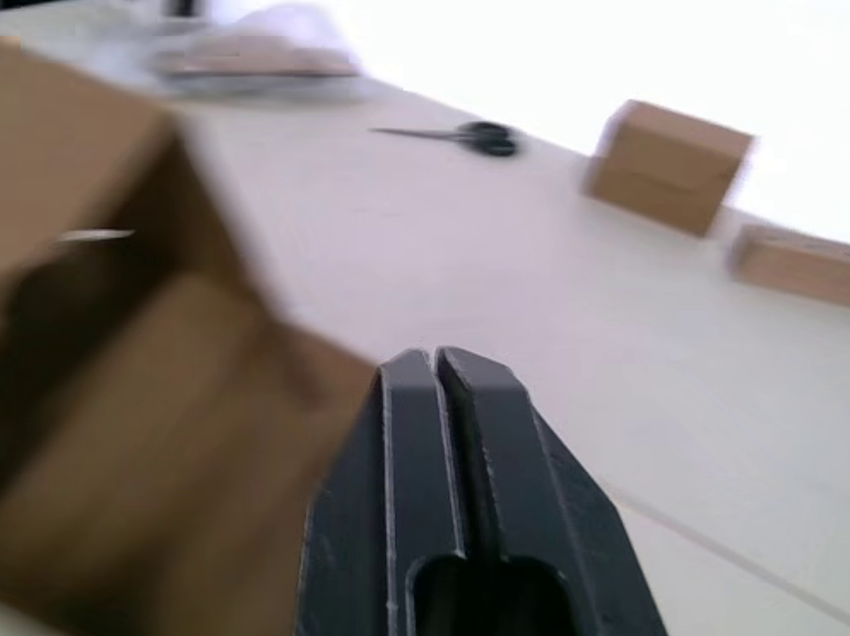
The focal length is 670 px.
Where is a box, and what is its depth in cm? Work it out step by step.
Position in the image: (666, 166)
Opposite edges: (603, 140), (729, 188)
Span in pixels = √((729 - 603)² + (188 - 140)²) = 135 px
True span ≈ 10.0 cm
Depth = focal length × true span / span in pixels = 670 × 10.0 / 135 = 49.6 cm
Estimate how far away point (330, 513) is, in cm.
6.4
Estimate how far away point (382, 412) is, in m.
0.076
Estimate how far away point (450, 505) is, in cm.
6.5
